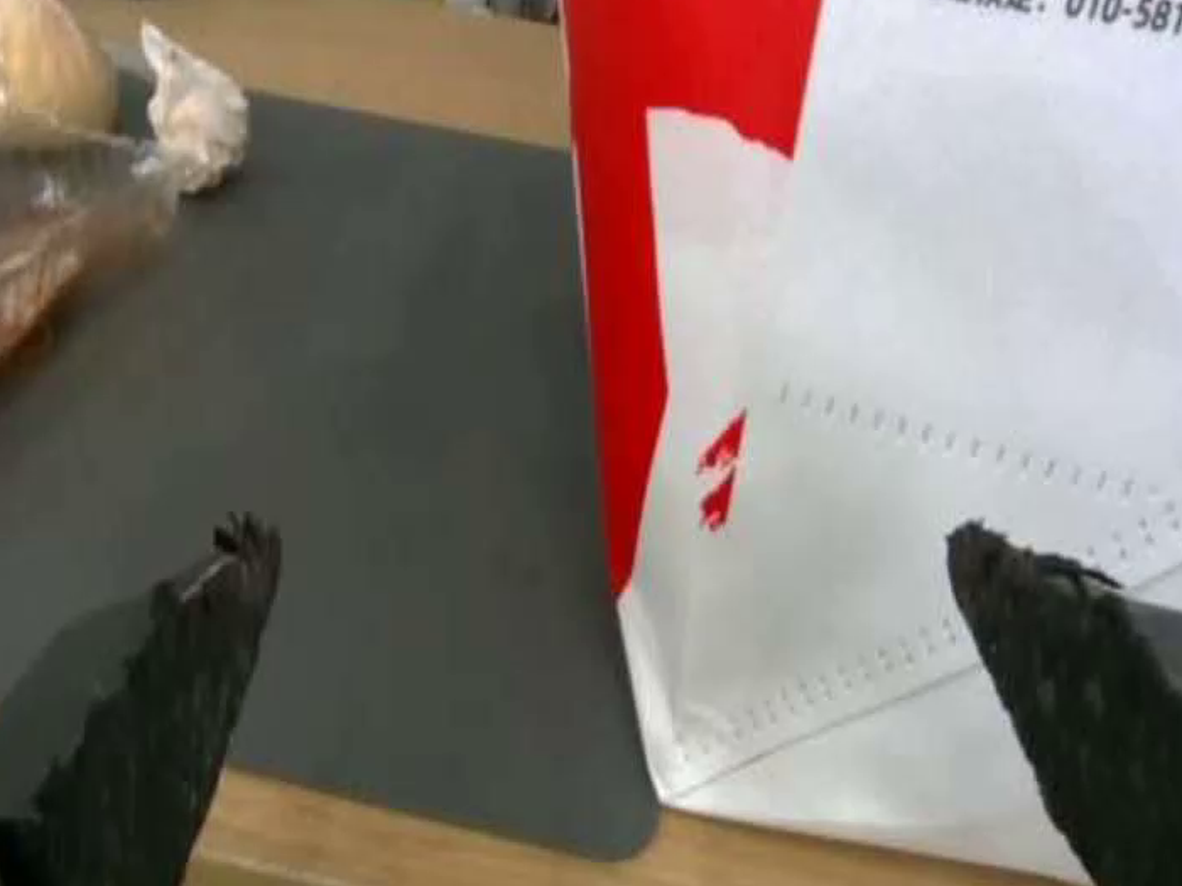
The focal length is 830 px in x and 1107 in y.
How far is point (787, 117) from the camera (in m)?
0.161
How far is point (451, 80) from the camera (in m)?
0.616
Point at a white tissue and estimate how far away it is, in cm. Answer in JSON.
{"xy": [198, 107], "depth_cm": 43.2}
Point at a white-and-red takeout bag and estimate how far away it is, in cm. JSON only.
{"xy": [970, 228], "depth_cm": 15.8}
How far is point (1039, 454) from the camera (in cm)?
17.0
